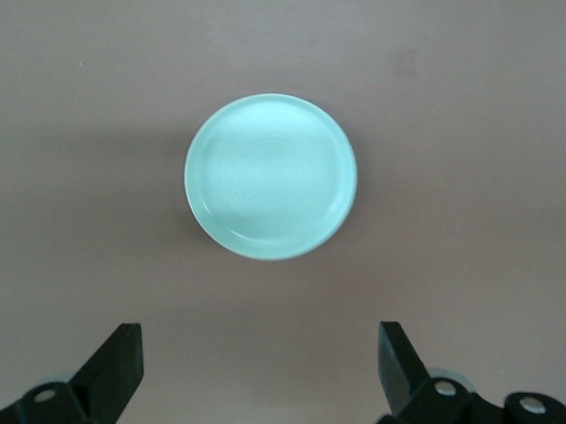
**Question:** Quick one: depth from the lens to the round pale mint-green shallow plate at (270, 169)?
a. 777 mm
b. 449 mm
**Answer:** b

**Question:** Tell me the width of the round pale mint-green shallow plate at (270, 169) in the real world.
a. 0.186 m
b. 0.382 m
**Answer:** a

